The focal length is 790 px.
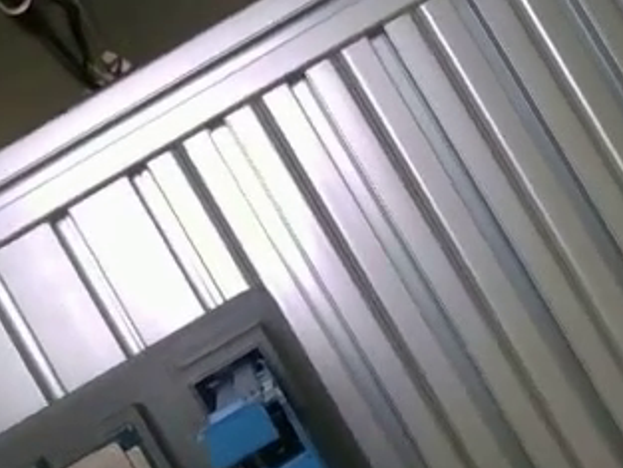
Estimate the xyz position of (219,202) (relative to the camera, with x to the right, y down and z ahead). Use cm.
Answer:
(-4.0, -1.4, 33.7)

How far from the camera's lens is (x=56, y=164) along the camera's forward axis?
33.4 centimetres

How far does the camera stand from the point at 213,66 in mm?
343

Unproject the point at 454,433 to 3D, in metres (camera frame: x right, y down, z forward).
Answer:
(0.061, 0.085, 0.340)

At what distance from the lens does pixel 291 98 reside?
0.342 metres

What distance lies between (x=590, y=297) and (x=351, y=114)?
0.425 ft

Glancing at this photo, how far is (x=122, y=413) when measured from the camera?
1.024ft

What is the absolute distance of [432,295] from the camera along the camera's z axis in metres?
0.342

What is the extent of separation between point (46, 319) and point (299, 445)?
0.183 meters

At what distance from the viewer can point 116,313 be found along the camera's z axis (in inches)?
12.99

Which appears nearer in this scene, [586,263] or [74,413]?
[74,413]

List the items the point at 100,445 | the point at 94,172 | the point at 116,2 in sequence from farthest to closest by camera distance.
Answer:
the point at 116,2, the point at 94,172, the point at 100,445

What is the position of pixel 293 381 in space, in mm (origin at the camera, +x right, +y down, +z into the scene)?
(-8, 61, 322)

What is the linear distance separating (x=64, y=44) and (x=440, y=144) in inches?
14.32

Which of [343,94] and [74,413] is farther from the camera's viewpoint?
[343,94]

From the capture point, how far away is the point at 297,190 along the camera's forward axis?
1.116ft

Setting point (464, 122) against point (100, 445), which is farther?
point (464, 122)

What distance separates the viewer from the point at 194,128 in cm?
33.7

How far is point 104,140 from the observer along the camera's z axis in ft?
1.103

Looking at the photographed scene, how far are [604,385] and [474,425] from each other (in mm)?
58

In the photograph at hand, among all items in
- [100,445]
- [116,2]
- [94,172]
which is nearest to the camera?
[100,445]

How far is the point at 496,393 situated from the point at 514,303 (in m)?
0.039

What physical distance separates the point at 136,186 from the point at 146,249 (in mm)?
28
